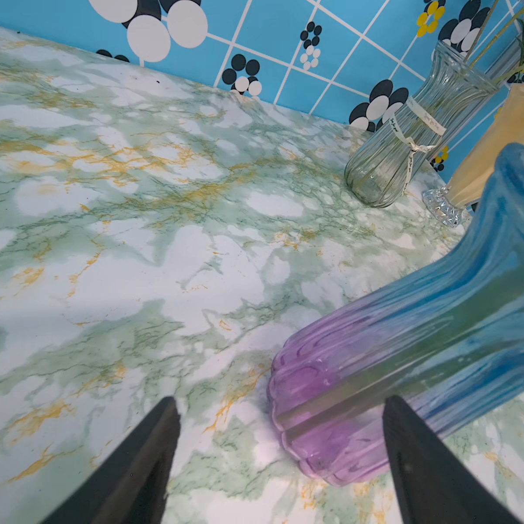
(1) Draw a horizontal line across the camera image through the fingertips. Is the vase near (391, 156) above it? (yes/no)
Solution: Yes
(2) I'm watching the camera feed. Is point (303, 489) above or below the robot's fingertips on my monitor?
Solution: Below
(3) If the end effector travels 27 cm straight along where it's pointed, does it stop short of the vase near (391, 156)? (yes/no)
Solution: Yes
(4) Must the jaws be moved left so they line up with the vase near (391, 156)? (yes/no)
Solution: No
